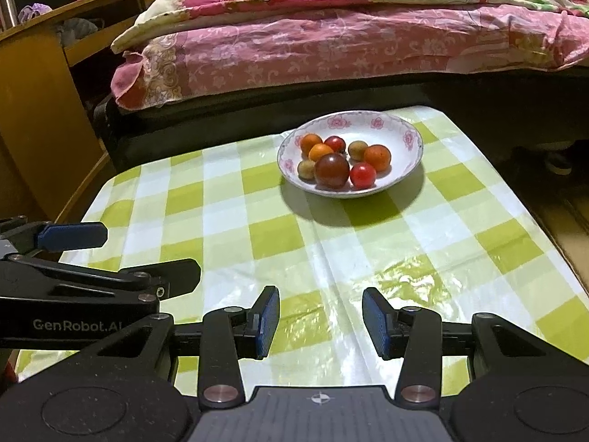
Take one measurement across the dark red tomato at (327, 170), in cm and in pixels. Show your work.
True span ~ 3.9 cm
Edge pixels: (314, 170), (349, 170)
Span in pixels = 349 - 314 = 35 px
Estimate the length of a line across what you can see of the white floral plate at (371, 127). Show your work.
True span ~ 17.9 cm
Edge pixels: (278, 165), (422, 143)
Span in pixels = sqrt((422 - 278)**2 + (165 - 143)**2) = 146 px
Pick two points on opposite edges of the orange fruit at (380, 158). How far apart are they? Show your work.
True span ~ 3.4 cm
Edge pixels: (367, 147), (389, 165)
Span in pixels = sqrt((389 - 367)**2 + (165 - 147)**2) = 28 px
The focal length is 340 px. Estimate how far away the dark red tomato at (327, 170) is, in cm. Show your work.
Depth = focal length * true span / span in pixels = 340 * 3.9 / 35 = 37.9 cm
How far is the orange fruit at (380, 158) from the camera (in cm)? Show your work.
Depth = focal length * true span / span in pixels = 340 * 3.4 / 28 = 41.3 cm
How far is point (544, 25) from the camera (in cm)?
44.7
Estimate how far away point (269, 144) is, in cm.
48.7
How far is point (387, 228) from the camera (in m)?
0.348
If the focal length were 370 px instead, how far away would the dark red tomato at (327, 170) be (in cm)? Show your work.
Depth = focal length * true span / span in pixels = 370 * 3.9 / 35 = 41.2 cm
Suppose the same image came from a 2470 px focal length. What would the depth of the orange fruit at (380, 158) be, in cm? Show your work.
Depth = focal length * true span / span in pixels = 2470 * 3.4 / 28 = 299.9 cm
